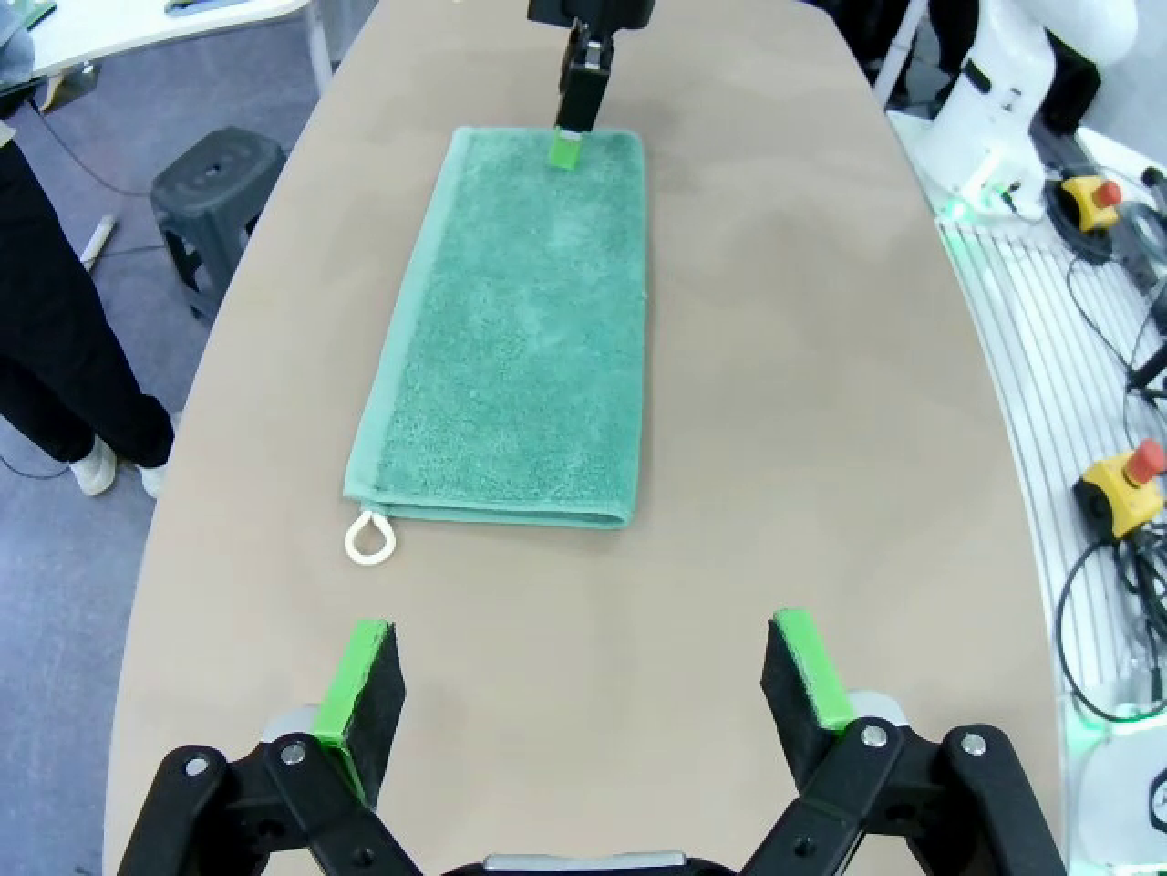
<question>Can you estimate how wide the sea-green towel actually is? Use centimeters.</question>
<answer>Roughly 17.3 centimetres</answer>
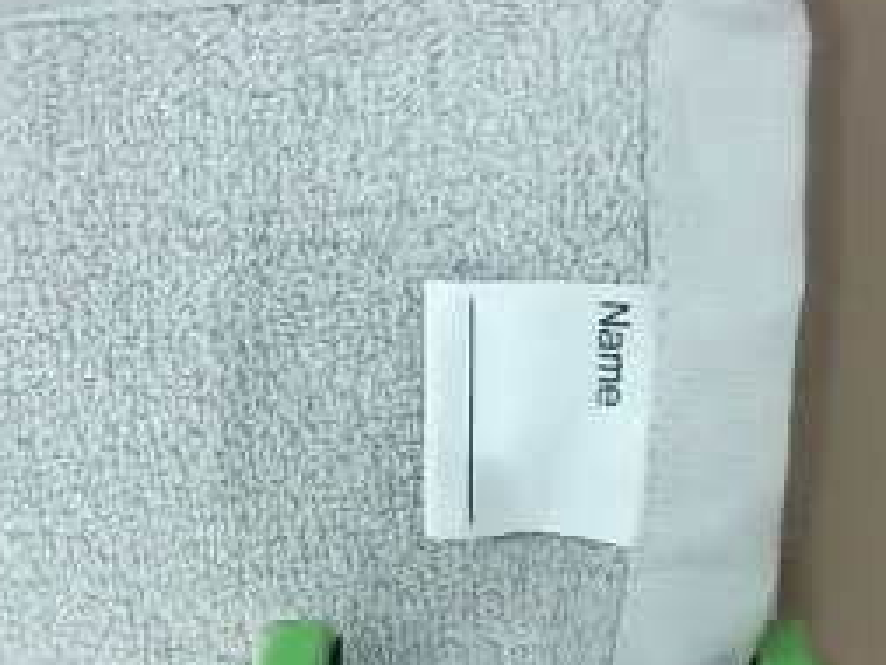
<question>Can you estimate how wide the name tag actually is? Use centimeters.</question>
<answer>Roughly 2.6 centimetres</answer>
